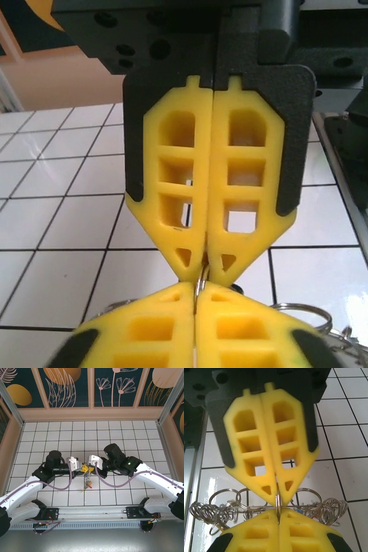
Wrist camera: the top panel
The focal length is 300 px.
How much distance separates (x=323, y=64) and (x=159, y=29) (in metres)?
0.06

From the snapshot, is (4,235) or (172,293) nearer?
(172,293)

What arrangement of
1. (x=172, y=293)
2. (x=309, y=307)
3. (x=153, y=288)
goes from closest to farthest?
1. (x=172, y=293)
2. (x=309, y=307)
3. (x=153, y=288)

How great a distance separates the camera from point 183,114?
89 mm

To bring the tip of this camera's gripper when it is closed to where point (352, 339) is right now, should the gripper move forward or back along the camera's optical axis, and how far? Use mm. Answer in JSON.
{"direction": "forward", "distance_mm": 170}

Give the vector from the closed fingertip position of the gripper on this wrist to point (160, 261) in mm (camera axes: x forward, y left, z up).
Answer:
(266, 31, -57)

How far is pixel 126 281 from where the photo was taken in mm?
346

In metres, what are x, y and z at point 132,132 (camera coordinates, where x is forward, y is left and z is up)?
(0.091, 0.015, 0.015)

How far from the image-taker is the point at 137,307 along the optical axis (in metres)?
0.07

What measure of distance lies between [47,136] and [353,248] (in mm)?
579

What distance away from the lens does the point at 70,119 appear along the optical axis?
66.5 cm

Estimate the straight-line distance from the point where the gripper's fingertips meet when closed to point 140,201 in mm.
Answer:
34

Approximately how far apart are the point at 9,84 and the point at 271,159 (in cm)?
87.1

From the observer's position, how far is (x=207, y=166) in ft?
0.29

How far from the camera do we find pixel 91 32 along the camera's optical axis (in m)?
0.10

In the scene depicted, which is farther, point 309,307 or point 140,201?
point 309,307

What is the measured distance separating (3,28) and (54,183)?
1.424ft

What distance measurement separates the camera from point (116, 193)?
1.511 ft

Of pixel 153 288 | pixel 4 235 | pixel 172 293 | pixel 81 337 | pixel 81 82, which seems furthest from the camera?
pixel 81 82

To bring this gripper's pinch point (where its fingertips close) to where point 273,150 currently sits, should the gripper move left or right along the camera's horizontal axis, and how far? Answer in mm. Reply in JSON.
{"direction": "right", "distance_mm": 21}

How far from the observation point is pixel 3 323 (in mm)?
333

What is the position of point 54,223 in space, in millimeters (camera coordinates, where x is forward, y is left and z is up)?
(435, 185, -56)

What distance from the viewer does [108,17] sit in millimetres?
93

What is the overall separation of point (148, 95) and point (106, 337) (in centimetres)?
6.3

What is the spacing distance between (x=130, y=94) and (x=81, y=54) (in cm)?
70.4

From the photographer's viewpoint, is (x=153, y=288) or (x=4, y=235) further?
(x=4, y=235)

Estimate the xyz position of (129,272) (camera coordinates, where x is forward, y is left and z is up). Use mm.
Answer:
(354, 63, -103)
